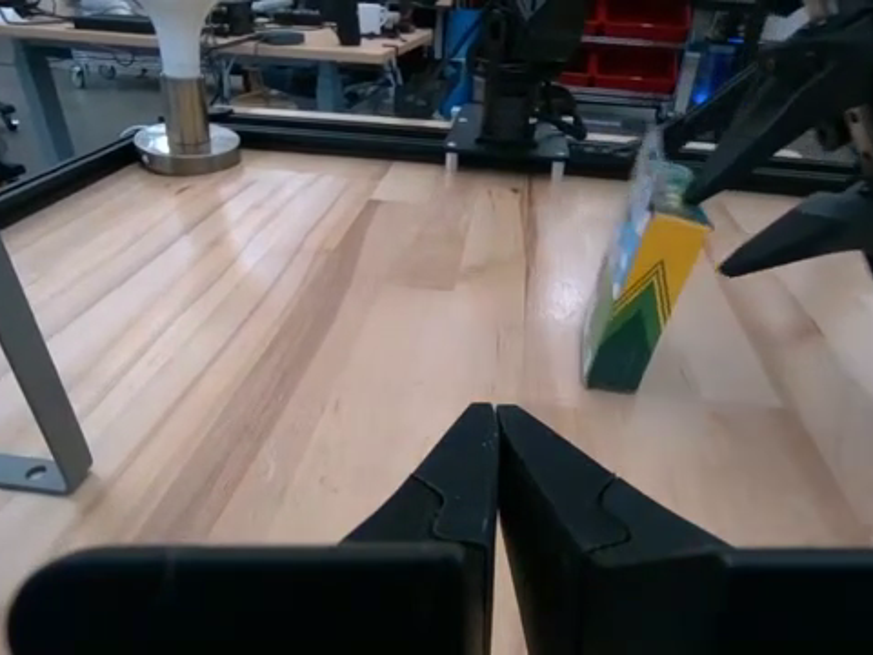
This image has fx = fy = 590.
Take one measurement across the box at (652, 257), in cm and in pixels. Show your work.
True span ≈ 11.4 cm
Opposite edges: (609, 389), (682, 168)
Apparent span = √((682 - 609)² + (389 - 168)²) = 233 px
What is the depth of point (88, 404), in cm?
27.6
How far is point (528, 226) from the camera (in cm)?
48.3
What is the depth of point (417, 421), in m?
0.277
